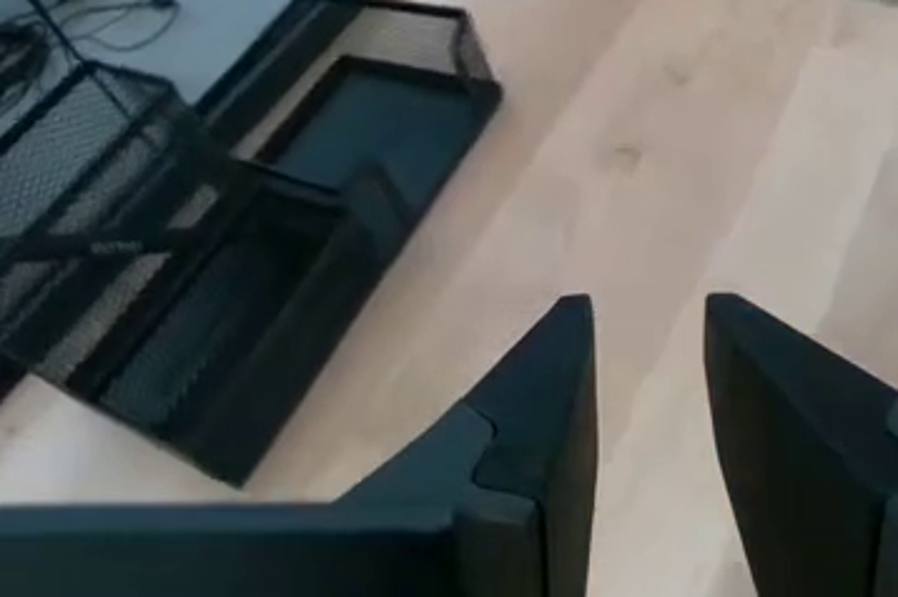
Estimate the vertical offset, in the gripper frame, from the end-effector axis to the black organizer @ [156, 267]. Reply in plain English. For the arm to point straight at the black organizer @ [156, 267], its up/down shift in the end effector's frame is 8.8 cm down.
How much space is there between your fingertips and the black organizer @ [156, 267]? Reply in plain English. The Euclidean distance from the gripper fingertips to the black organizer @ [156, 267] is 27.7 cm.
